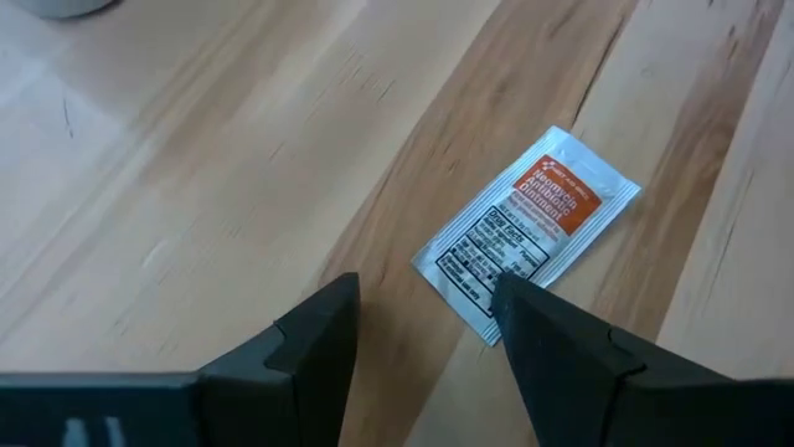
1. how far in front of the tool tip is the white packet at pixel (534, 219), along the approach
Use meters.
About 0.008 m.
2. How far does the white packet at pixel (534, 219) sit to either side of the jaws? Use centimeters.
2.7 cm right.
